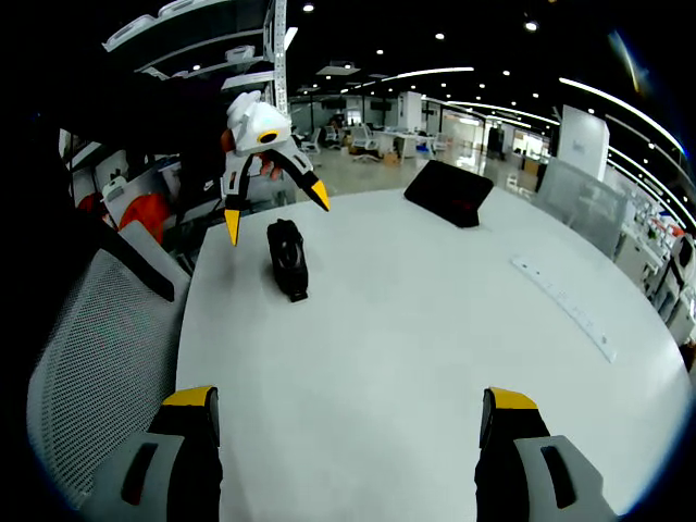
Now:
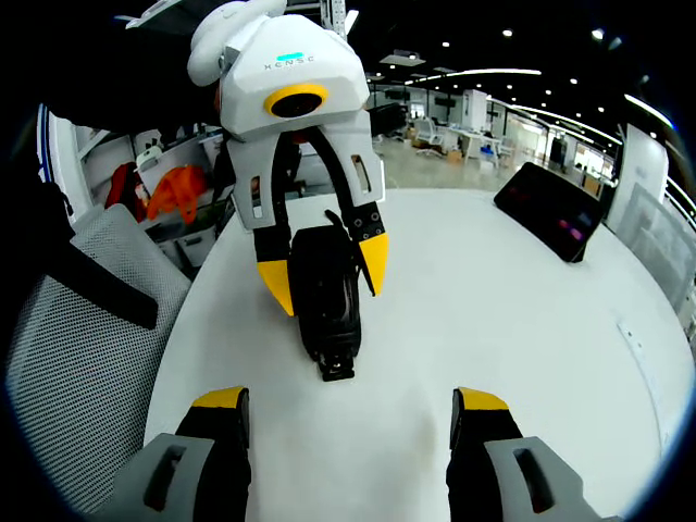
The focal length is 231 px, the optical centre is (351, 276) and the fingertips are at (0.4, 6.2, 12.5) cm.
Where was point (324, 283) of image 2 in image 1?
[290, 243]
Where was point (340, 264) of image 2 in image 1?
[296, 234]
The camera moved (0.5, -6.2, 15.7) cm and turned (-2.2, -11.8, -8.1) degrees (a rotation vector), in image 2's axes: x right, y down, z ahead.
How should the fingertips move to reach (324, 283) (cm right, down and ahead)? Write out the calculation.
Match in image 1: (290, 243)
Lens distortion: small
With the camera's turn undone = (290, 243) rotated by (2.2, 11.8, 8.1) degrees = (344, 230)
Shift in y = 230 - 283 = -53 px
Pixels from centre = 230 - 276 = -46 px
Depth = (focal length * move down - pixels from centre * move ahead) / shift = (231 * (-6.2) - (-46) * 15.7) / (-53) = (-1432.2 - (-722.2)) / (-53) = -710 / (-53) = 13.4 cm
Right of the camera = (x - centre x) * depth / focal length = (324 - 351) * 13.4 / 231 = -1.6 cm
Down from the camera = (y - centre y) * depth / focal length = (283 - 276) * 13.4 / 231 = 0.4 cm
Offset = (right, down, depth) - fingertips = (-1.6, 0.4, 13.4) - (0.4, 6.2, 12.5) = (-2.0, -5.8, 0.9) cm
Between the fingers? no
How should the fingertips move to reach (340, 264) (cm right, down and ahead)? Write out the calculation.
Match in image 1: (296, 234)
Lens distortion: small
With the camera's turn undone = (296, 234) rotated by (2.2, 11.8, 8.1) degrees = (351, 222)
Shift in y = 222 - 264 = -42 px
Pixels from centre = 222 - 276 = -54 px
Depth = (focal length * move down - pixels from centre * move ahead) / shift = (231 * (-6.2) - (-54) * 15.7) / (-42) = (-1432.2 - (-847.8)) / (-42) = -584.4 / (-42) = 13.9 cm
Right of the camera = (x - centre x) * depth / focal length = (340 - 351) * 13.9 / 231 = -0.7 cm
Down from the camera = (y - centre y) * depth / focal length = (264 - 276) * 13.9 / 231 = -0.7 cm
Offset = (right, down, depth) - fingertips = (-0.7, -0.7, 13.9) - (0.4, 6.2, 12.5) = (-1.1, -6.9, 1.4) cm
Between the fingers? no
